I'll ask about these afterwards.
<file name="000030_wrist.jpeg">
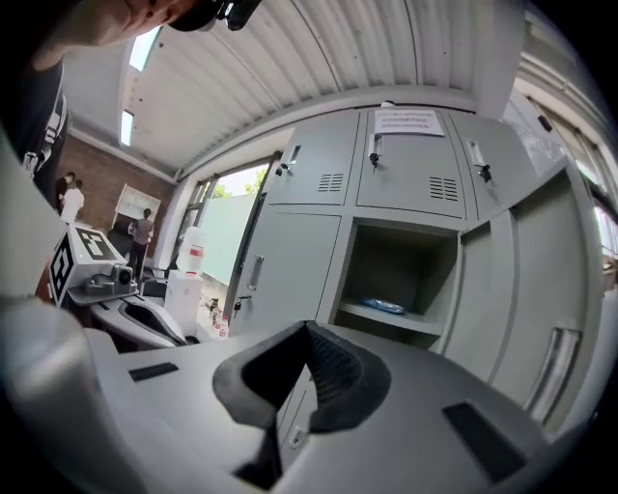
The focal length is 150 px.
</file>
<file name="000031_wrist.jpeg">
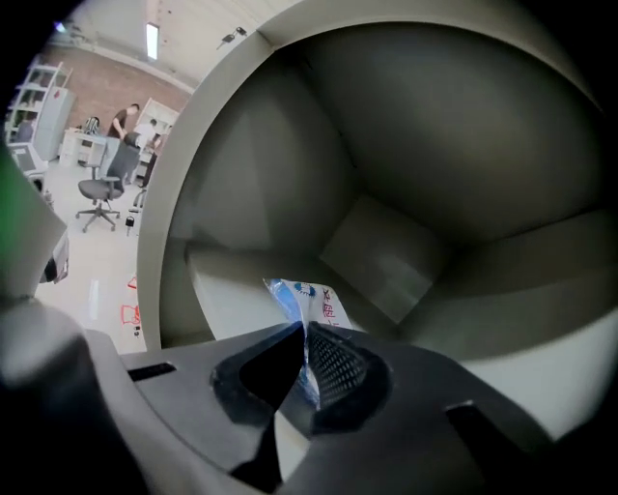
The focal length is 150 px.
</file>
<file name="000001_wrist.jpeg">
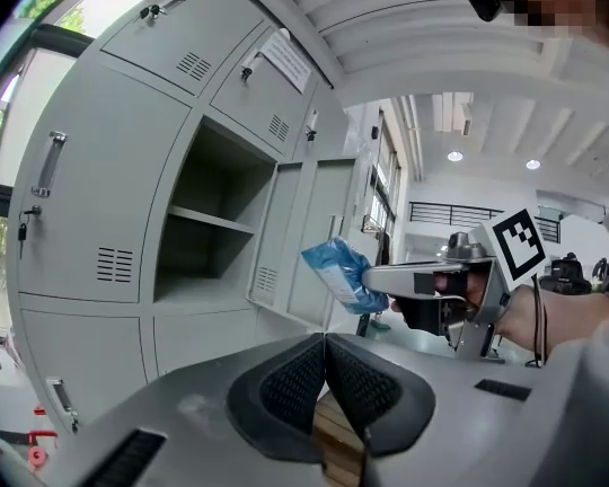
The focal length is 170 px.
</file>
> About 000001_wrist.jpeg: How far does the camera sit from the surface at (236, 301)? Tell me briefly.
Roughly 0.44 metres.
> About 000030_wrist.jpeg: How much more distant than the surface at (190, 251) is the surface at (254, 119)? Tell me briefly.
0.37 metres more distance.
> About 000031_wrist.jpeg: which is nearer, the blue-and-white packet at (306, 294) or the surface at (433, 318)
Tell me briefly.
The blue-and-white packet at (306, 294), it seems.
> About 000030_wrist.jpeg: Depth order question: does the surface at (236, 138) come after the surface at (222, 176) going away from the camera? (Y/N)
N
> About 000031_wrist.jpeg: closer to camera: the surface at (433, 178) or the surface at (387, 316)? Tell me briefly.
the surface at (433, 178)
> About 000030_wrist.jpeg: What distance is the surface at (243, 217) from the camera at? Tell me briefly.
Maybe 1.72 metres.
